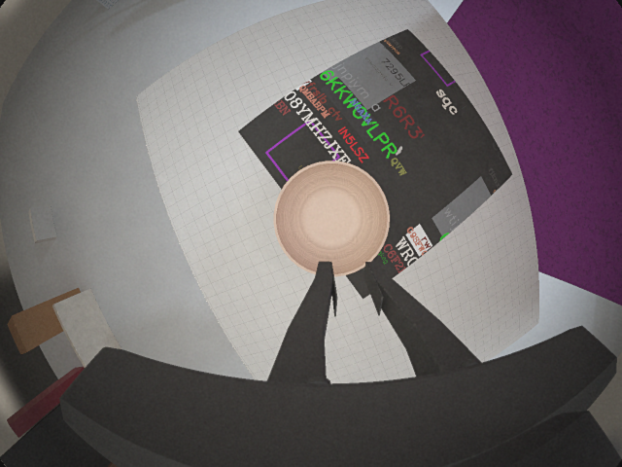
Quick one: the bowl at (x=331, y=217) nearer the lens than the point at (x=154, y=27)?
Yep

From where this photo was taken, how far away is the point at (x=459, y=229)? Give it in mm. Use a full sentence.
In this image, the depth of the point at (x=459, y=229) is roughly 301 millimeters.

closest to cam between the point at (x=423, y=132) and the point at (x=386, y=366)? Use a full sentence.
Of the point at (x=386, y=366) and the point at (x=423, y=132), the one nearer the lens is the point at (x=423, y=132).

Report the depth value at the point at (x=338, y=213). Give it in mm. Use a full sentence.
The distance from the camera to the point at (x=338, y=213) is 302 millimeters.

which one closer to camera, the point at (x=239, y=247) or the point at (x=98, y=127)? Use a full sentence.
When the point at (x=239, y=247) and the point at (x=98, y=127) are compared by distance to the camera, the closer is the point at (x=239, y=247).

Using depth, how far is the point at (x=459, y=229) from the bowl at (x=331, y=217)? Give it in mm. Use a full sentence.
As the crow flies, the point at (x=459, y=229) to the bowl at (x=331, y=217) is 189 millimeters.

